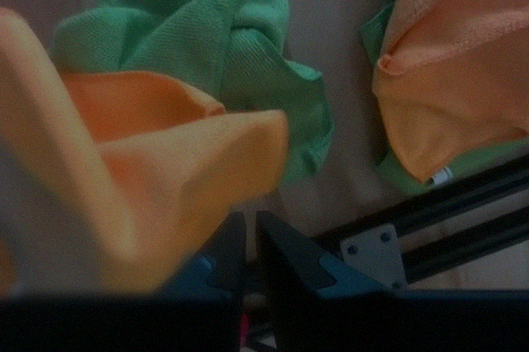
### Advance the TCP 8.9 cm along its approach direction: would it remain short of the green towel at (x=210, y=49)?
Yep.

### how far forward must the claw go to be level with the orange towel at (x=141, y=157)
6.8 cm.

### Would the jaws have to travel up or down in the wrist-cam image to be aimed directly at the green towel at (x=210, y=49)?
Up.

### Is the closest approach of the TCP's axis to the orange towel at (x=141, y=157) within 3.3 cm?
Nope.

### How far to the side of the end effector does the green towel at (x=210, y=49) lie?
2.1 cm to the left.

